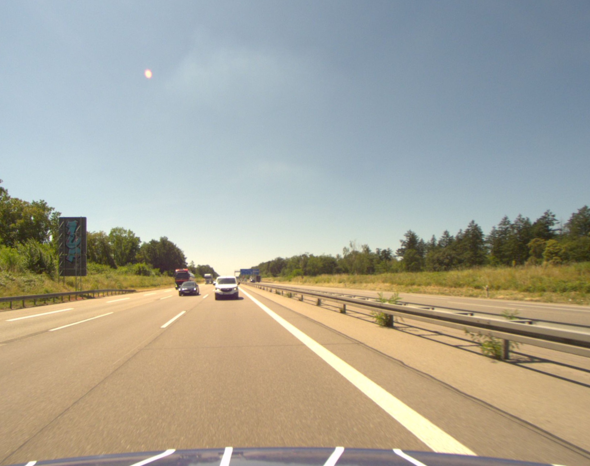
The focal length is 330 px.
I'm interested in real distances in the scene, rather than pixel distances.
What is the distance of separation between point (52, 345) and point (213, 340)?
435cm

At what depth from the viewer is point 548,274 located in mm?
32930

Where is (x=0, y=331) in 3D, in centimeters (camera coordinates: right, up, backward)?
(-1042, -340, -945)

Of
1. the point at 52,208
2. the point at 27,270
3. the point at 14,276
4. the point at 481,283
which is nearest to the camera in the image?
the point at 14,276

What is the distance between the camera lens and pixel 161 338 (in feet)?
27.8

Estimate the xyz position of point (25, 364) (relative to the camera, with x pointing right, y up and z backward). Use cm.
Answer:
(-554, -266, -549)

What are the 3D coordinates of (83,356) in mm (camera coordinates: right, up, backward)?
(-4738, -2731, -6262)

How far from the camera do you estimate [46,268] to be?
1215 inches

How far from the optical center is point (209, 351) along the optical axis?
7006 millimetres

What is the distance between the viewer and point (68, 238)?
104 feet

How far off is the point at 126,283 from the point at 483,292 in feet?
148

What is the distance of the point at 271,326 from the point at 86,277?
35823 millimetres

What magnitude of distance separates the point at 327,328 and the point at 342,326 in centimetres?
67

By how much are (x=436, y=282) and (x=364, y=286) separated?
18575mm

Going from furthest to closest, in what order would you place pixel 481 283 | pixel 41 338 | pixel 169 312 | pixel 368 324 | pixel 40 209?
1. pixel 40 209
2. pixel 481 283
3. pixel 169 312
4. pixel 368 324
5. pixel 41 338

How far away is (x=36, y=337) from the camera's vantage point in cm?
838

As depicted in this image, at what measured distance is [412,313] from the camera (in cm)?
833

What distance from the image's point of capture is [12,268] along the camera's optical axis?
83.7 ft

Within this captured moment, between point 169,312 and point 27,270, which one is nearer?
point 169,312

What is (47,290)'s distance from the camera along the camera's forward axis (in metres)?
23.5

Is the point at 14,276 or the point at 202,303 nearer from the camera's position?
the point at 202,303

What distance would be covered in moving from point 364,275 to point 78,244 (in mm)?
54021
